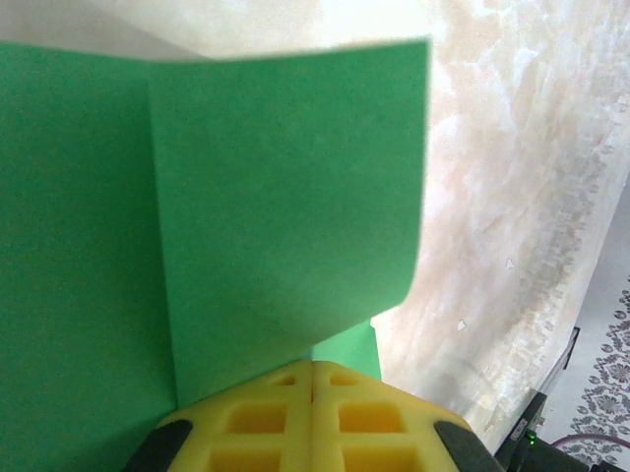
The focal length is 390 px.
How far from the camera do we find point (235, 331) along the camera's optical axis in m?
0.07

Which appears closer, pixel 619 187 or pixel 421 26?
pixel 421 26

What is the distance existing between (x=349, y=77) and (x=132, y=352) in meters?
0.06

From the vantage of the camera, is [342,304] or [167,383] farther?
[342,304]

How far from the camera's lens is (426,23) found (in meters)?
0.09

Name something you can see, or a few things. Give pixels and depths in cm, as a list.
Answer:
- tabletop (512,217): 18.0 cm
- paper (284,197): 6.8 cm

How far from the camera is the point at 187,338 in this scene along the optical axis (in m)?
0.06

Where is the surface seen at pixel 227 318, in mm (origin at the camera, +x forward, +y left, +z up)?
(67, 14, -14)

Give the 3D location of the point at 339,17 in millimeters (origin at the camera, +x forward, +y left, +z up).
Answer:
(69, -5, 40)

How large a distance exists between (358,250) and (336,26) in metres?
0.05

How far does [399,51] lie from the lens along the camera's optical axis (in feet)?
0.27

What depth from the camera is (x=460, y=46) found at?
10.2 cm

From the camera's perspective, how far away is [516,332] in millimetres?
265

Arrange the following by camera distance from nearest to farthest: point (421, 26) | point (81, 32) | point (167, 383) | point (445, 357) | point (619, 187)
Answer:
point (81, 32) < point (167, 383) < point (421, 26) < point (445, 357) < point (619, 187)

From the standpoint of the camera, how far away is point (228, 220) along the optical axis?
0.06 m

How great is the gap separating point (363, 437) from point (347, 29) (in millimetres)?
71

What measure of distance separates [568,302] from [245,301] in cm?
46.8

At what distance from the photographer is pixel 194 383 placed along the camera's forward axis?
0.218ft
